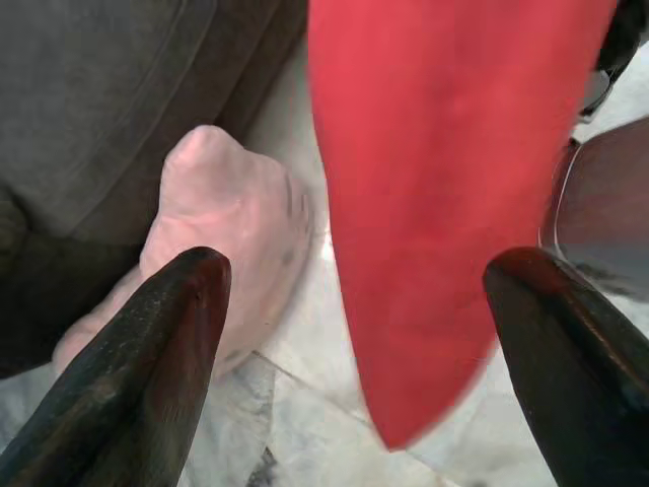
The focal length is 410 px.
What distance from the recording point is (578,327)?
0.07 meters

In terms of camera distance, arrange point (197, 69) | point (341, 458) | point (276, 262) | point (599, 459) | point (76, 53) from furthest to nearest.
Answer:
1. point (341, 458)
2. point (276, 262)
3. point (197, 69)
4. point (76, 53)
5. point (599, 459)

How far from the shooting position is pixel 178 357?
68 mm

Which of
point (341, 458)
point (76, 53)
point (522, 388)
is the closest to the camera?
point (522, 388)

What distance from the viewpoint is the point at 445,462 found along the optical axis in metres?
0.72

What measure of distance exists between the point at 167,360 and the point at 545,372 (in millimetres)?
66

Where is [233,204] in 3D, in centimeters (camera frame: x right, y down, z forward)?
(-12.7, -5.2, 55.6)

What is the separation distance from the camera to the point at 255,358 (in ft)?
2.67

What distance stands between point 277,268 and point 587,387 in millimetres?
613

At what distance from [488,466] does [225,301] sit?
76.1 cm

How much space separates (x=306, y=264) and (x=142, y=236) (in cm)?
32.0

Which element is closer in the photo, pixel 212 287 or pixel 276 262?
pixel 212 287

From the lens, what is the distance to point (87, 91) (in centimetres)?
43.1

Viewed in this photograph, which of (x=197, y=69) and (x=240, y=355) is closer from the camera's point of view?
(x=197, y=69)

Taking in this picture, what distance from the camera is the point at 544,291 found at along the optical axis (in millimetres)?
78

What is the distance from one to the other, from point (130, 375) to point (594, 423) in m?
0.07

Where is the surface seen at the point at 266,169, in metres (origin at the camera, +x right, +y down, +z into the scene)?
(-0.095, -0.112, 0.631)

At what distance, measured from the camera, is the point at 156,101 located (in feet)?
1.57

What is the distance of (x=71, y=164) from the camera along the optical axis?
0.44 meters

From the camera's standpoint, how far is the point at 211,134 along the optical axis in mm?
530

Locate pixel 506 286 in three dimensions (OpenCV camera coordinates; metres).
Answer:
(0.040, 0.010, 0.091)

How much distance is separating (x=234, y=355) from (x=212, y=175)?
0.33 meters

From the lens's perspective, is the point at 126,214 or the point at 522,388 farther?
the point at 126,214
